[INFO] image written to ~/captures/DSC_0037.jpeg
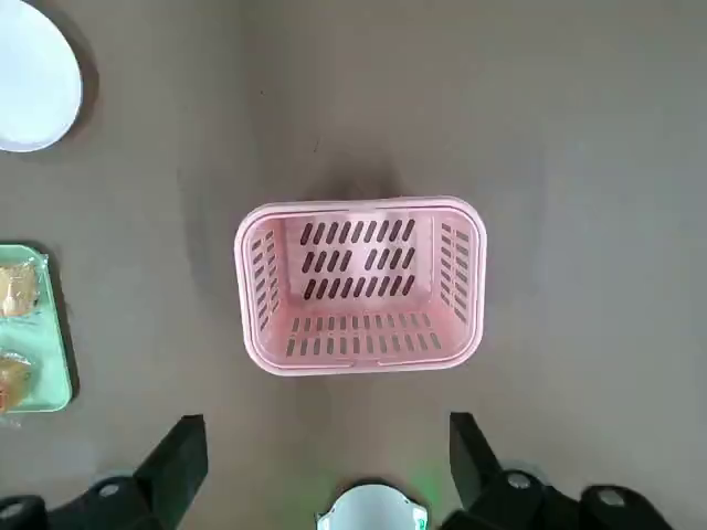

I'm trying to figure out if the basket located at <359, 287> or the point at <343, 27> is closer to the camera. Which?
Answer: Looks like the point at <343, 27>.
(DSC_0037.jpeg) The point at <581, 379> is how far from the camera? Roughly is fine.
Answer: Estimated at 68cm.
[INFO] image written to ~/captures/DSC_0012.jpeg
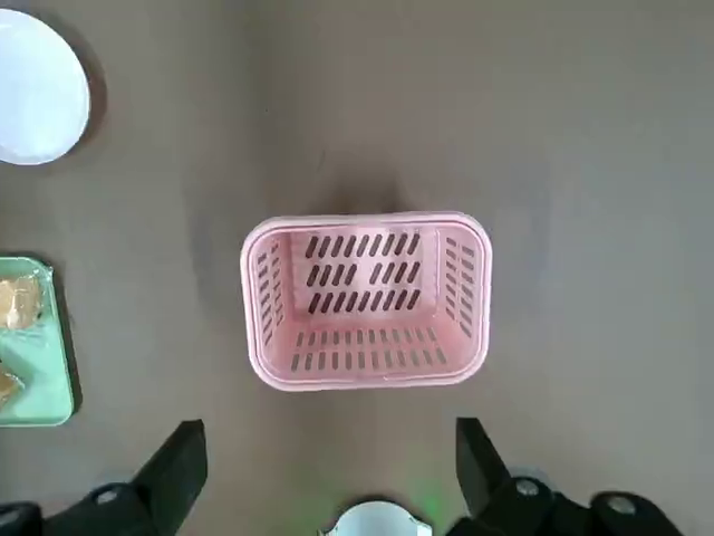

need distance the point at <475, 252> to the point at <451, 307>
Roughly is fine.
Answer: Just about 13cm.
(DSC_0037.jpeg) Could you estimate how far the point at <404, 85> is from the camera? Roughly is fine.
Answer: Somewhere near 56cm.
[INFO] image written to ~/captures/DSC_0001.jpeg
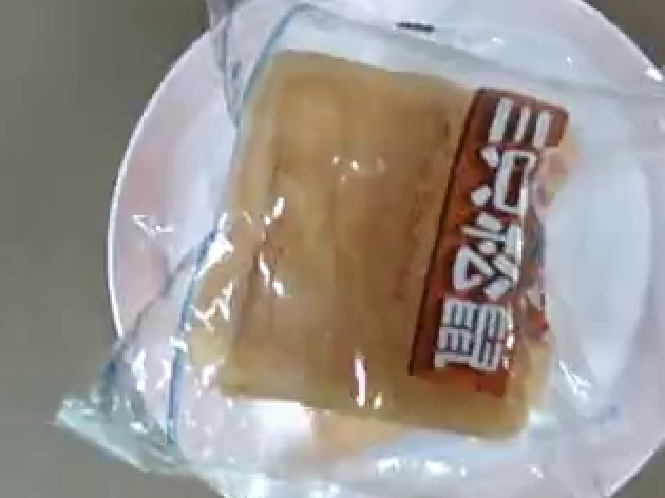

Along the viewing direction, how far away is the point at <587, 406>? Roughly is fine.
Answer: It's about 25cm away.
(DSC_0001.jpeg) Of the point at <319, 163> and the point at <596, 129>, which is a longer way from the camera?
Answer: The point at <596, 129> lies farther out.
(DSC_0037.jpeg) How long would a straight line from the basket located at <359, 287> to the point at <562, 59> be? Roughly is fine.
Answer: They're about 41cm apart.
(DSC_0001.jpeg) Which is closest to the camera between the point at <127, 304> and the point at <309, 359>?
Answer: Looks like the point at <309, 359>.
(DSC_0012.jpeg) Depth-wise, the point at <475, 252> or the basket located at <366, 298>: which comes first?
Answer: the point at <475, 252>
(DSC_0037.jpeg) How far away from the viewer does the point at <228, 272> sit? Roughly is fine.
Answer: 62cm or so.
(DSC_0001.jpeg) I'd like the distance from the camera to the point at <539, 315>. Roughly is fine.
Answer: 22cm or so.
